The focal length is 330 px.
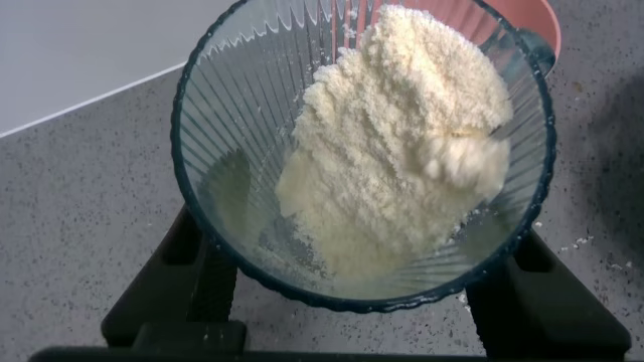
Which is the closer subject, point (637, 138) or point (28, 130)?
point (637, 138)

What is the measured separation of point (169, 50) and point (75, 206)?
18.3cm

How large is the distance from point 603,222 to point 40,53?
503 millimetres

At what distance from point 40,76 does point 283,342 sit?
34.0cm

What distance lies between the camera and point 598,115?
0.916 ft

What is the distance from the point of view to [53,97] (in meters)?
0.338

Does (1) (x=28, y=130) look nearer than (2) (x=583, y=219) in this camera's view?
No

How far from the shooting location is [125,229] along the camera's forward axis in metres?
0.293

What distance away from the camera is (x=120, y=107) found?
0.348 meters

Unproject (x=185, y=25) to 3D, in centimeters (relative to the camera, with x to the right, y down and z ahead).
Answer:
(-13.2, -15.7, 32.8)

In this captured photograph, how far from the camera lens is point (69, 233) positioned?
29.8 cm

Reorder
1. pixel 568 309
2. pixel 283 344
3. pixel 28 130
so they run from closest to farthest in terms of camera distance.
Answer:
pixel 568 309
pixel 283 344
pixel 28 130

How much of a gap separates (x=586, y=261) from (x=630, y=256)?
0.031m

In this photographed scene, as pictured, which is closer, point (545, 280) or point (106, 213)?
point (545, 280)

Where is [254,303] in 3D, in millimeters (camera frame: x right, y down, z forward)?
(-49, 97, 256)

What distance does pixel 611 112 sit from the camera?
0.915 ft

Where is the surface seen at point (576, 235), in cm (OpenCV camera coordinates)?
(19.9, 4.3, 24.6)

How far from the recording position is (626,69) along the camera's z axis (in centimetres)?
29.2

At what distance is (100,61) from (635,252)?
49.3 cm

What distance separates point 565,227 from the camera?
24.8 cm

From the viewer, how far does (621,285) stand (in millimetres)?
230

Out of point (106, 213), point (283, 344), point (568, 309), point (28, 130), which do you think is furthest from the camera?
point (28, 130)

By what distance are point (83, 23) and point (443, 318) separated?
15.49 inches
